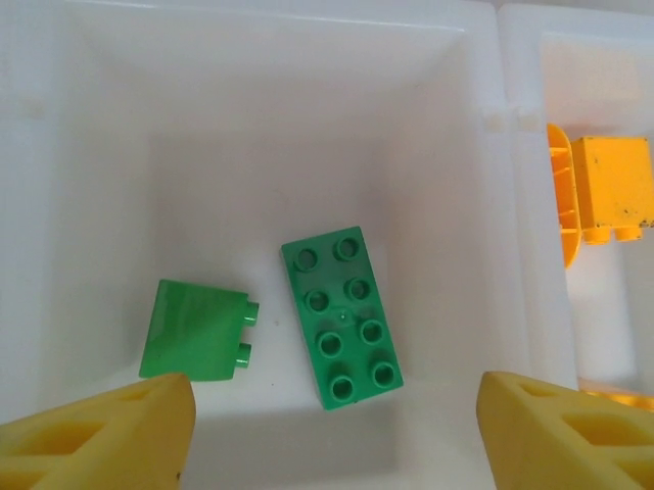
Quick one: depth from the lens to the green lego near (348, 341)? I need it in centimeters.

15.0 cm.

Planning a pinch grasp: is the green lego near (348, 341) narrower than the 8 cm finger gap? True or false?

True.

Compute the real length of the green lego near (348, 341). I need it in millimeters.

62 mm.

